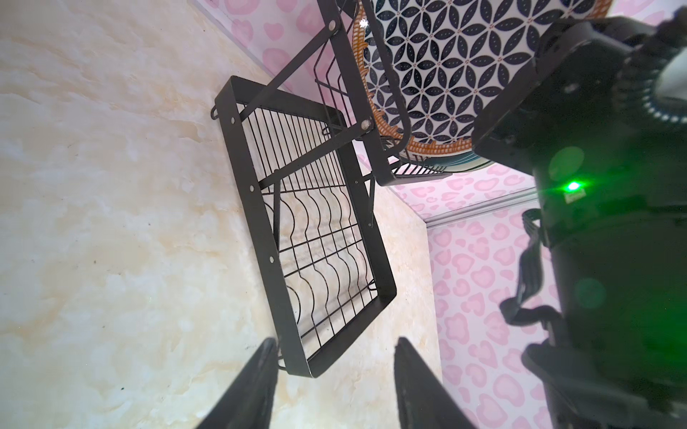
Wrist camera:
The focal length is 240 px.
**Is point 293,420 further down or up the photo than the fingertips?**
Down.

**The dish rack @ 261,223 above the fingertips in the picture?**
Yes.

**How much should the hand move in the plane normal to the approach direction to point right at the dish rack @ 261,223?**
10.0 centimetres to the left, 6.8 centimetres down.

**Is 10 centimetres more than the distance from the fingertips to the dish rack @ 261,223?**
No.

